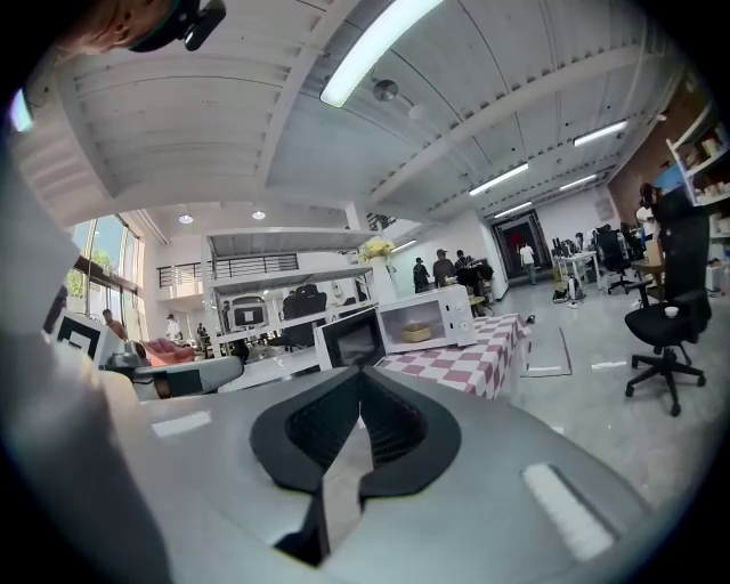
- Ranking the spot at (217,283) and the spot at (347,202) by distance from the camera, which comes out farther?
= spot at (347,202)
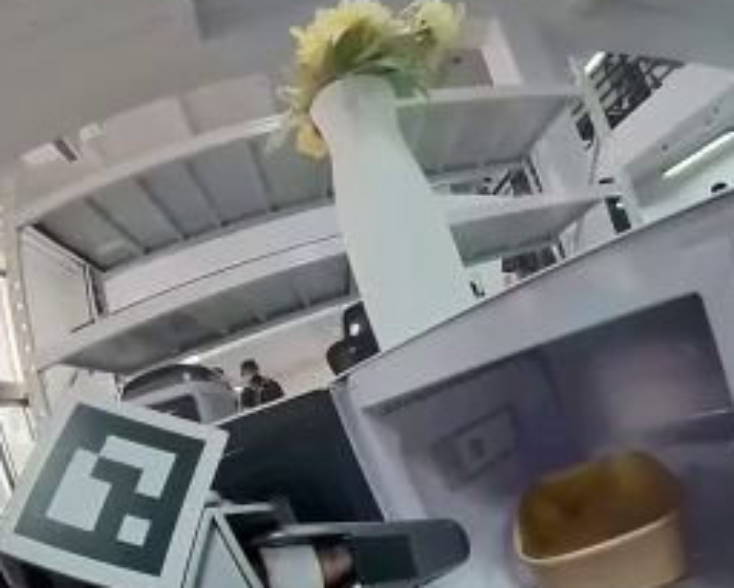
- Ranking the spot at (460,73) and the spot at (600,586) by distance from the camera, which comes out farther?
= spot at (460,73)
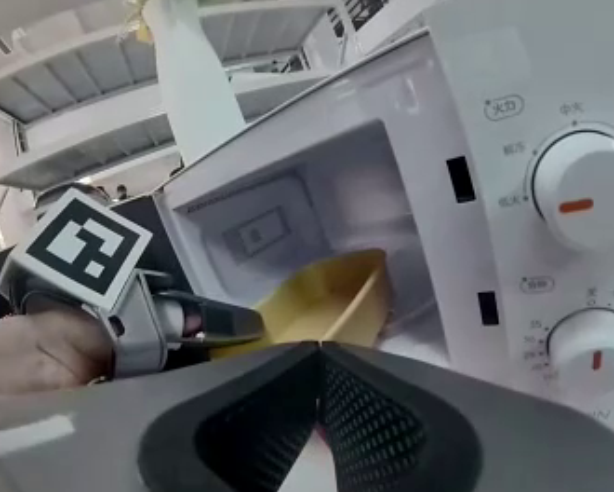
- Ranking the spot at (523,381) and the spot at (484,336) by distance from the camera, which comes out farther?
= spot at (484,336)
